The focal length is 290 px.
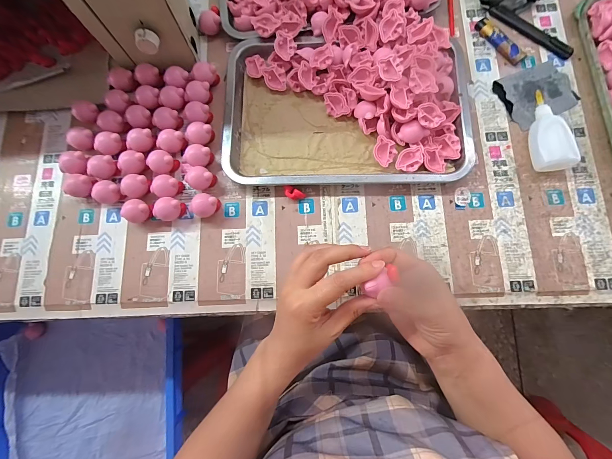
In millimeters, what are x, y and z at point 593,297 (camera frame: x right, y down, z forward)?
(334, 79, 342)

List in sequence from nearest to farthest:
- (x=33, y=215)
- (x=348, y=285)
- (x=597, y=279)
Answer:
(x=348, y=285)
(x=597, y=279)
(x=33, y=215)

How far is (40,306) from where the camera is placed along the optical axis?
0.362 m

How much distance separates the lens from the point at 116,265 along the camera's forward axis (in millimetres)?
368

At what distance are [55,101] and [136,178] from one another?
7.17 inches

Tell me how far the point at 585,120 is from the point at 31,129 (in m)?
0.745

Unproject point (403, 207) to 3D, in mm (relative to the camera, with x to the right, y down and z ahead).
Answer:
(123, -28, 372)

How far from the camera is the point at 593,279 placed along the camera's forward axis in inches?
13.47

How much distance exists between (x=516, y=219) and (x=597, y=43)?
25.7 centimetres

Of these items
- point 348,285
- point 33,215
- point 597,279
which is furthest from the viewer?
point 33,215

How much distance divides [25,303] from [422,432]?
1.548 feet

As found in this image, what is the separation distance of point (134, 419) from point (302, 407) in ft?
1.463

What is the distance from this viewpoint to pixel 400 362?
393 millimetres

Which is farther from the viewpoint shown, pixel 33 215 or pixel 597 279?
pixel 33 215

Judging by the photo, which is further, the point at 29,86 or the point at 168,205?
the point at 29,86

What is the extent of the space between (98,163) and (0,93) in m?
0.186

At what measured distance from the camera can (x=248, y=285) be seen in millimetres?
359

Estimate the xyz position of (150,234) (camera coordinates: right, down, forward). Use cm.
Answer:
(-19.8, 0.6, 37.6)

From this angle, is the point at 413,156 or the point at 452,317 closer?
the point at 452,317

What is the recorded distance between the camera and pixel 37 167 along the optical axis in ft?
1.303

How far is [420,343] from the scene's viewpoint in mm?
282

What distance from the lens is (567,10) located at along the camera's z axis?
0.412 metres

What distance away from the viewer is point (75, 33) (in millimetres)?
411
